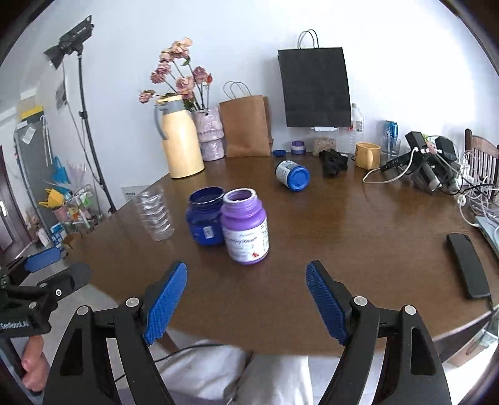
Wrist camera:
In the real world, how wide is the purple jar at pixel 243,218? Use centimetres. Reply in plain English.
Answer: The breadth of the purple jar at pixel 243,218 is about 6.0 centimetres.
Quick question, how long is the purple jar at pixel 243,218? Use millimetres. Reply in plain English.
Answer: The estimated length of the purple jar at pixel 243,218 is 109 millimetres.
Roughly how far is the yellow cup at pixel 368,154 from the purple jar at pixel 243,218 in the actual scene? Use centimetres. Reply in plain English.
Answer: The 3D distance between the yellow cup at pixel 368,154 and the purple jar at pixel 243,218 comes to 50.2 centimetres.
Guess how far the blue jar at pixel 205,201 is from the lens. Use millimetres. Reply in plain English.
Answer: The blue jar at pixel 205,201 appears at a camera distance of 314 millimetres.
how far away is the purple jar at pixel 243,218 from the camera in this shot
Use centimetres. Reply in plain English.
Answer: From where the picture was taken, the purple jar at pixel 243,218 is about 24.1 centimetres away.
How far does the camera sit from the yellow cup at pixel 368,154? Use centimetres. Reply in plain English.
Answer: The yellow cup at pixel 368,154 has a depth from the camera of 49.8 centimetres.
